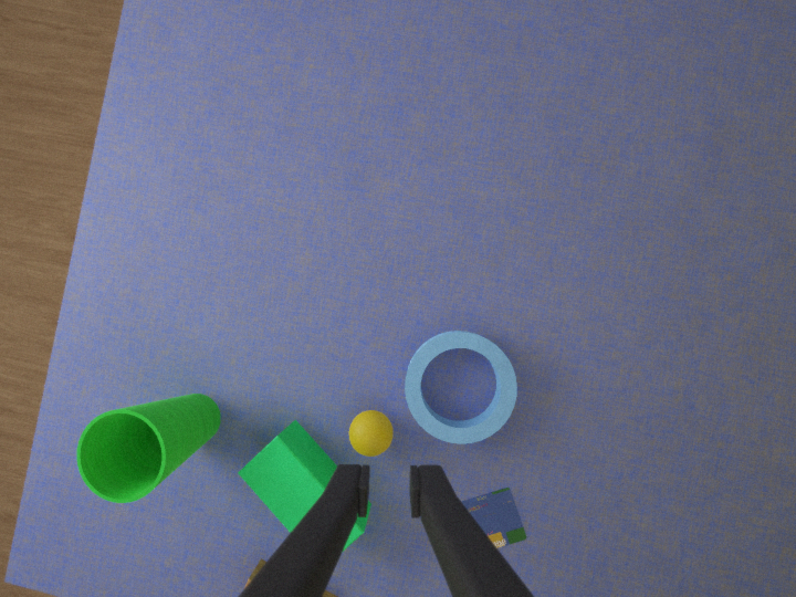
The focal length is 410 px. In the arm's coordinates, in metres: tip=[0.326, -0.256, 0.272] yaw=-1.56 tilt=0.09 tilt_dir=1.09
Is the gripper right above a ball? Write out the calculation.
Ball: pixel (370, 432)
Spot straight below the gripper: (412, 364)
Offset right in the picture ≈ -0.037 m
Offset up in the picture ≈ -0.061 m
Picture right, in the arm's axes = (cos(yaw), sin(yaw)) = (cos(-1.56), sin(-1.56)) = (0.011, -1.000)
Picture up, in the arm's axes = (-sin(yaw), cos(yaw)) = (1.000, 0.011)
Move = offset right × picture right + offset up × picture up = -0.037 × (0.011, -1.000) + (-0.061) × (1.000, 0.011) = (-0.061, 0.036) m
Target = tip + move = (0.326, -0.256) + (-0.061, 0.036) = (0.265, -0.220) m
Distance to move = √((-0.061)² + 0.036²) = 0.071 m
Lined up (within 0.02 m)? 0.071 ≥ 0.02, so no
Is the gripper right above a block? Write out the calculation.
Block: pixel (293, 478)
Spot straight below the gripper: (412, 364)
Offset right in the picture ≈ -0.104 m
Offset up in the picture ≈ -0.100 m
Picture right, in the arm's axes = (cos(yaw), sin(yaw)) = (cos(-1.56), sin(-1.56)) = (0.011, -1.000)
Picture up, in the arm's axes = (-sin(yaw), cos(yaw)) = (1.000, 0.011)
Move = offset right × picture right + offset up × picture up = -0.104 × (0.011, -1.000) + (-0.100) × (1.000, 0.011) = (-0.101, 0.103) m
Target = tip + move = (0.326, -0.256) + (-0.101, 0.103) = (0.225, -0.153) m
Distance to move = √((-0.101)² + 0.103²) = 0.144 m
Lined up (within 0.02 m)? 0.144 ≥ 0.02, so no
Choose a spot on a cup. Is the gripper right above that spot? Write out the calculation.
Cup: pixel (134, 448)
Spot straight below the gripper: (412, 364)
Offset right in the picture ≈ -0.252 m
Offset up in the picture ≈ -0.076 m
Picture right, in the arm's axes = (cos(yaw), sin(yaw)) = (cos(-1.56), sin(-1.56)) = (0.011, -1.000)
Picture up, in the arm's axes = (-sin(yaw), cos(yaw)) = (1.000, 0.011)
Move = offset right × picture right + offset up × picture up = -0.252 × (0.011, -1.000) + (-0.076) × (1.000, 0.011) = (-0.079, 0.251) m
Target = tip + move = (0.326, -0.256) + (-0.079, 0.251) = (0.247, -0.005) m
Distance to move = √((-0.079)² + 0.251²) = 0.263 m
Lined up (within 0.02 m)? 0.263 ≥ 0.02, so no
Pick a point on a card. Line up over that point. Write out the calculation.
Card: pixel (498, 516)
Spot straight below the gripper: (412, 364)
Offset right in the picture ≈ 0.087 m
Offset up in the picture ≈ -0.153 m
Picture right, in the arm's axes = (cos(yaw), sin(yaw)) = (cos(-1.56), sin(-1.56)) = (0.011, -1.000)
Picture up, in the arm's axes = (-sin(yaw), cos(yaw)) = (1.000, 0.011)
Move = offset right × picture right + offset up × picture up = 0.087 × (0.011, -1.000) + (-0.153) × (1.000, 0.011) = (-0.152, -0.089) m
Target = tip + move = (0.326, -0.256) + (-0.152, -0.089) = (0.174, -0.345) m
Distance to move = √((-0.152)² + (-0.089)²) = 0.176 m
Lined up before the move (within 0.02 m)? 0.176 ≥ 0.02, so no
